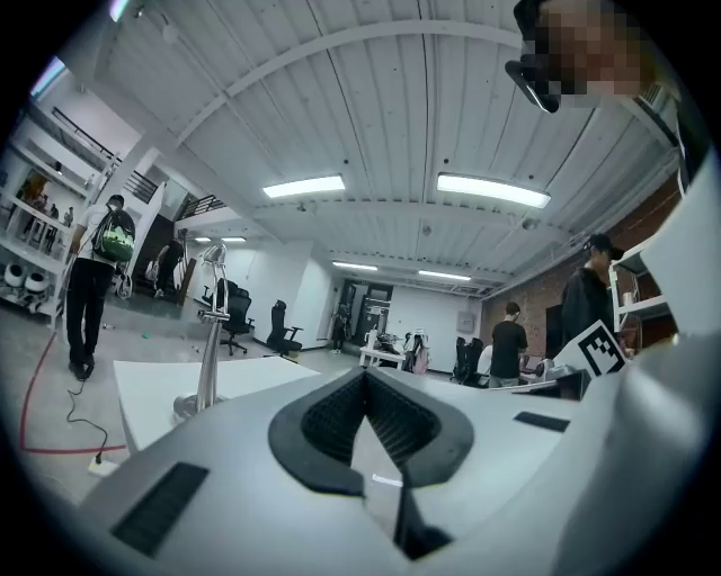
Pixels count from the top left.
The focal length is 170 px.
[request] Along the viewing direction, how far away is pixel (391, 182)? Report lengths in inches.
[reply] 81.5in
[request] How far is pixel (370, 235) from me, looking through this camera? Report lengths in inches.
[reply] 138.8in
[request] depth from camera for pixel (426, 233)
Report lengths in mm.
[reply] 2935mm
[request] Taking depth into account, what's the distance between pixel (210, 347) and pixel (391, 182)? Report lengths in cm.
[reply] 247.2cm
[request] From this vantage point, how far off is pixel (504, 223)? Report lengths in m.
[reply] 1.925m
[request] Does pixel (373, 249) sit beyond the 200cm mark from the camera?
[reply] Yes
